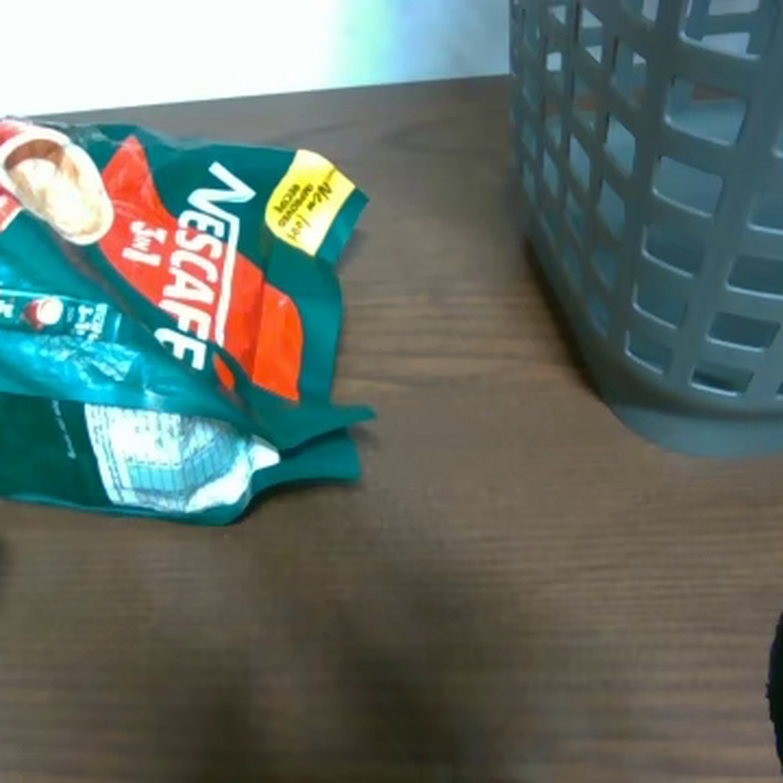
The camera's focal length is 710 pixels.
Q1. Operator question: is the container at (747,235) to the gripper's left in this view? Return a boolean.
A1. False

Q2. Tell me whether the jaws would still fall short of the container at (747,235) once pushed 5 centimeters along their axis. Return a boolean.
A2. True

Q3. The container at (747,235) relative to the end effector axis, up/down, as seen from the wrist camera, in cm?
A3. up: 2.7

